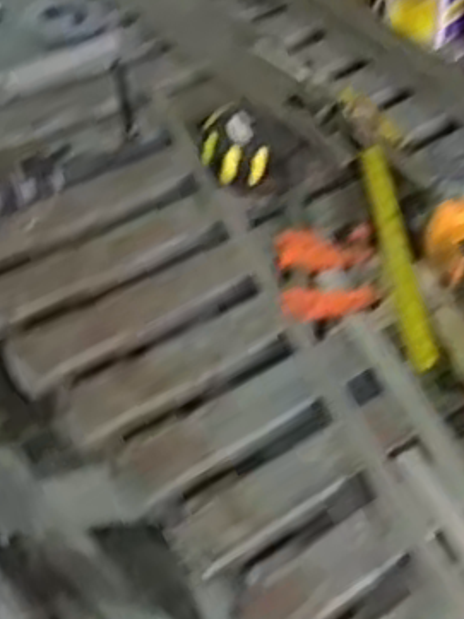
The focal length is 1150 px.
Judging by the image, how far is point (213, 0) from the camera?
1477mm

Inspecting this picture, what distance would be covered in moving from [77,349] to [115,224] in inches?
6.51

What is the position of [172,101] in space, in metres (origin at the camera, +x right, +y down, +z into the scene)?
(-0.067, -0.232, 1.274)

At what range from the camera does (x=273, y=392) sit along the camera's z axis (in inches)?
39.53

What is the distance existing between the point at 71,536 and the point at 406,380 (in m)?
0.824

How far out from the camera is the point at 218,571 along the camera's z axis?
34.40 inches

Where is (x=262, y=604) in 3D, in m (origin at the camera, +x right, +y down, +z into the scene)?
(0.022, 0.212, 0.845)

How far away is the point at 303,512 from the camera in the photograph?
909mm

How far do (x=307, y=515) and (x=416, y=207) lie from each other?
14.88 inches

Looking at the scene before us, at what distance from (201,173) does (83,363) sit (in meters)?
0.270

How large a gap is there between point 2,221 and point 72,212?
0.230ft

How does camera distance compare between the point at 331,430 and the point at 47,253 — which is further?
the point at 47,253

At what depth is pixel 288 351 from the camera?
3.323ft

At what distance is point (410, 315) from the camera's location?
3.295 feet

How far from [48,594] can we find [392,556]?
1041 mm

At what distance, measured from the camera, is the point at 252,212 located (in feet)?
3.784

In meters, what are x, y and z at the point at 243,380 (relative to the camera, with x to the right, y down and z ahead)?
(0.010, 0.061, 1.009)

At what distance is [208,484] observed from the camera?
937 millimetres

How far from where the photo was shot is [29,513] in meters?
1.773

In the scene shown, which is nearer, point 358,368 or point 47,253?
point 358,368
